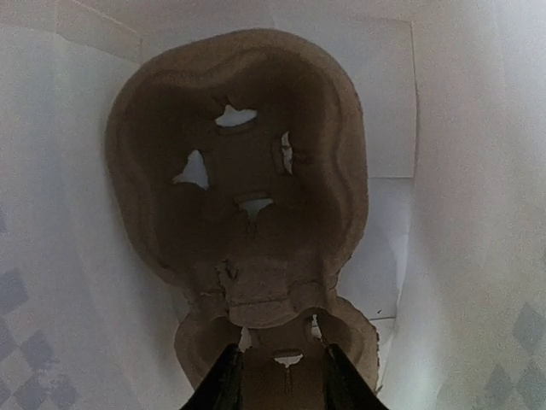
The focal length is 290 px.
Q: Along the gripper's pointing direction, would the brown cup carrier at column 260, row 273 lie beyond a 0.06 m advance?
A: No
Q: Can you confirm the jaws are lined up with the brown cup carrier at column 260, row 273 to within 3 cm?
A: Yes
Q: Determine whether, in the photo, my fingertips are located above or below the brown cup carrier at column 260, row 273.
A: Below
